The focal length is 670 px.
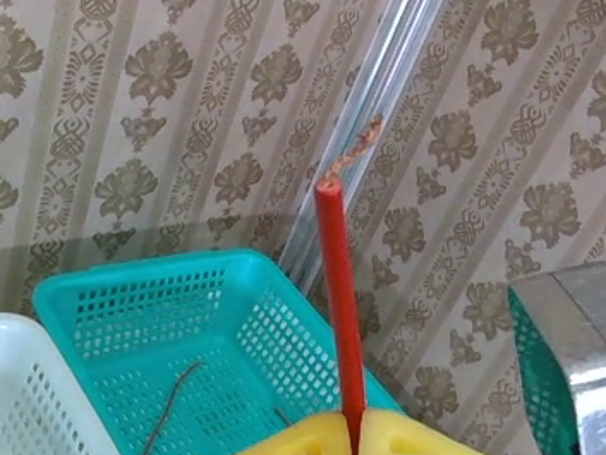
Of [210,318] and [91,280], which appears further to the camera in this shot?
[210,318]

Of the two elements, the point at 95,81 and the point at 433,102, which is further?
the point at 433,102

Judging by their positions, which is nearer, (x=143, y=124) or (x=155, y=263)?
(x=143, y=124)

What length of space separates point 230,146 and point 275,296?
170mm

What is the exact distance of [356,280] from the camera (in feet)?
2.903

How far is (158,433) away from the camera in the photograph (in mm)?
648

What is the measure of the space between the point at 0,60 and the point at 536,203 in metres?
0.512

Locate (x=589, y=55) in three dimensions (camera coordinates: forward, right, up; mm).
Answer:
(622, 276, 166)

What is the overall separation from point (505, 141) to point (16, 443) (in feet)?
1.773

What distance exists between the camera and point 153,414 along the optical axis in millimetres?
664

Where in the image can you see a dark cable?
(169, 406)

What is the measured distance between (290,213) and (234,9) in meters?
0.325

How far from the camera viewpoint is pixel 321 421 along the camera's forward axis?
8.9 cm

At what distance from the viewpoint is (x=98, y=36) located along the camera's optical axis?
0.559 metres

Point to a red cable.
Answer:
(340,306)

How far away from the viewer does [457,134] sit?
0.743 meters

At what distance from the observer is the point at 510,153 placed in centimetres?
69.7

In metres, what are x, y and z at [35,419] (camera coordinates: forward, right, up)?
(0.547, -0.212, -0.152)

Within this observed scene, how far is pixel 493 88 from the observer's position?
0.703m
